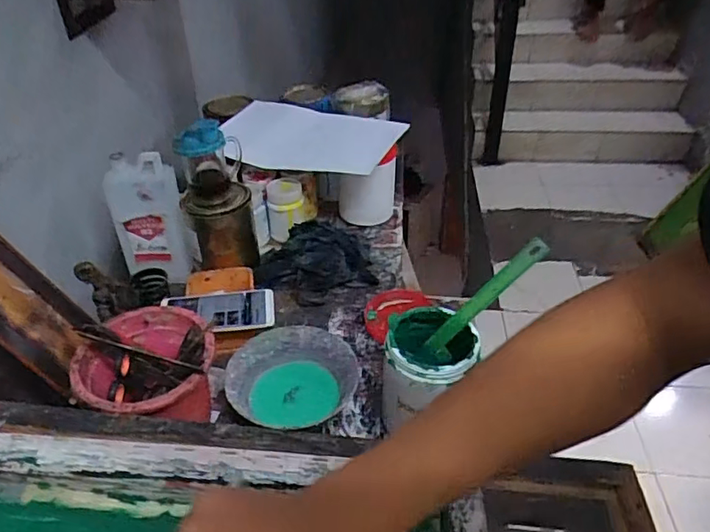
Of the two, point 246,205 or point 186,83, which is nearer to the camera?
point 246,205

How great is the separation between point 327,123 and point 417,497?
884 mm

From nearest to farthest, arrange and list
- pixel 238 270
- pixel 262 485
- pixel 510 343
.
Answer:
pixel 510 343 < pixel 262 485 < pixel 238 270

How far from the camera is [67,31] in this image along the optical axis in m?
0.85

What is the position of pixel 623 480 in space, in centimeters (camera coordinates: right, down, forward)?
(21.5, 17.3, 46.2)

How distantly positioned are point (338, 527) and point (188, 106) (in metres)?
1.12

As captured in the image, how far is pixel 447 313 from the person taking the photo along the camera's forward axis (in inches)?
24.49

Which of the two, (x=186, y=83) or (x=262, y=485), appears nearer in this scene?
(x=262, y=485)

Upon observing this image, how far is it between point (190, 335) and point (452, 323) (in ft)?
0.98

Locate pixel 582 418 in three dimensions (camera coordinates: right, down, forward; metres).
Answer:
(0.133, 0.090, 0.336)

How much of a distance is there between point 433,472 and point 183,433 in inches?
10.42

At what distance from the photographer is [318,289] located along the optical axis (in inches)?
34.33

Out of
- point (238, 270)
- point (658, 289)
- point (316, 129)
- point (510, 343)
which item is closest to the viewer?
point (658, 289)

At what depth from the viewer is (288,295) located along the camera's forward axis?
2.840 feet

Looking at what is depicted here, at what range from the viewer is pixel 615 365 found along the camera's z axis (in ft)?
1.07

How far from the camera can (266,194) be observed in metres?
0.97

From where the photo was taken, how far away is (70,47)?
888 millimetres

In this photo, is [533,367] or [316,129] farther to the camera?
[316,129]

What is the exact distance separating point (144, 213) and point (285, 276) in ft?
0.78

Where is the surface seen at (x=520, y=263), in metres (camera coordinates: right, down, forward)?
(0.162, -0.003, 0.558)

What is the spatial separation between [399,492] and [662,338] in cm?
16.7

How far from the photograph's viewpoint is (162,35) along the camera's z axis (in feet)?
3.36

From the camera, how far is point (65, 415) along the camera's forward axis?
49.7 centimetres
